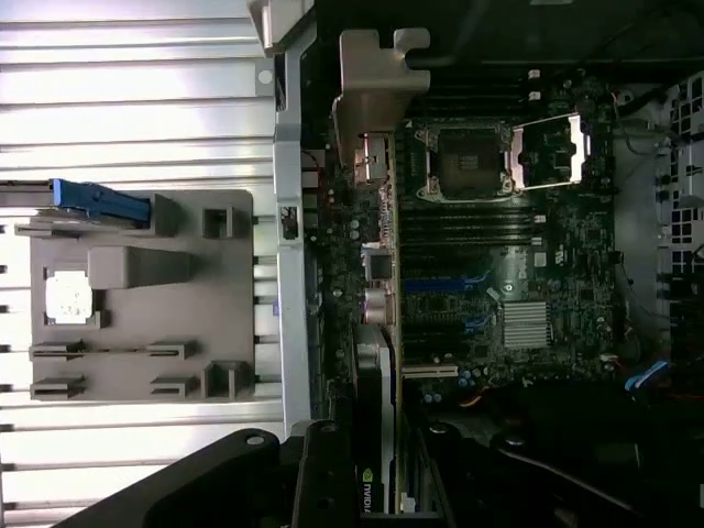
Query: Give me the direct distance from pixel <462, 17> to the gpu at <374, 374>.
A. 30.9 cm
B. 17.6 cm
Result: A. 30.9 cm
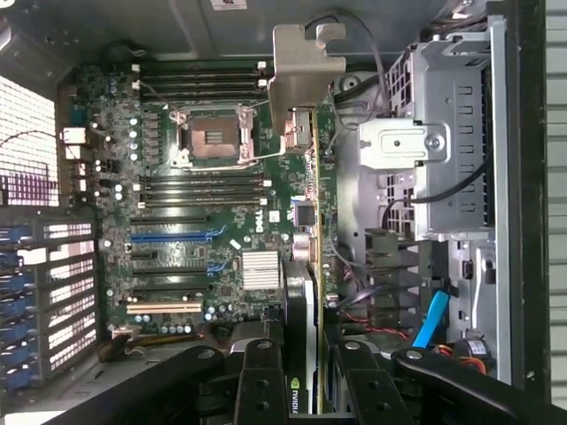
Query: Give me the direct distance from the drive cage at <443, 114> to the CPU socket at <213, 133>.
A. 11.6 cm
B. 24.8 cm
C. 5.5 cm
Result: B. 24.8 cm
